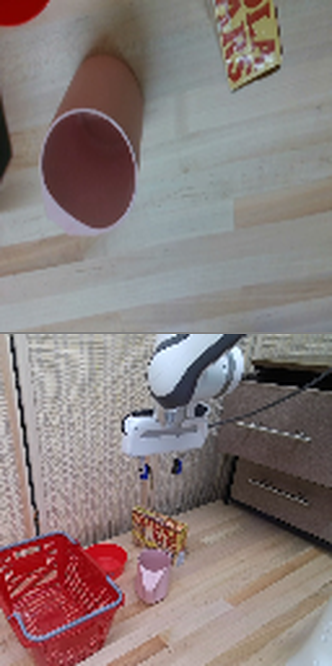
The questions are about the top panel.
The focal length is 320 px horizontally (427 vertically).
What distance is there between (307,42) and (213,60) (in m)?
0.085

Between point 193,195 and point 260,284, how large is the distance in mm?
129

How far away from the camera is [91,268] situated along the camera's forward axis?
399 millimetres

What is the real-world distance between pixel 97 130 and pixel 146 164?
0.193 ft

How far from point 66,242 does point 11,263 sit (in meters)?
0.074

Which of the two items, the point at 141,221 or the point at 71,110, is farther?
the point at 141,221

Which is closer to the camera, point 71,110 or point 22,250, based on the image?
point 71,110

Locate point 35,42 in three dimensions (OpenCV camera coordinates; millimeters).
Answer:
(-126, -88, 311)

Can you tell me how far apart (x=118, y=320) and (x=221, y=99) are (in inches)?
10.17

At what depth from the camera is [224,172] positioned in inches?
13.71

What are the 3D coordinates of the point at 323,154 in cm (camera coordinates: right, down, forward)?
(16.3, -0.8, 33.7)

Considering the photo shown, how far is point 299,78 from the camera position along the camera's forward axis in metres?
0.311

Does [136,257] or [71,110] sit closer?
[71,110]

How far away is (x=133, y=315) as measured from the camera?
42.5cm

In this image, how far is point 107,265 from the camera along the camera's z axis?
15.63 inches

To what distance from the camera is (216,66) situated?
31.0 cm

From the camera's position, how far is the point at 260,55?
0.585 feet

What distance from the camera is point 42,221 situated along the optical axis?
377 millimetres

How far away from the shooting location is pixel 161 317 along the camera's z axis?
425mm

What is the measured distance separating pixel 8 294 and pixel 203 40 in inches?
13.30

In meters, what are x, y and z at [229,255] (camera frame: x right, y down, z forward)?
(0.076, 0.082, 0.387)
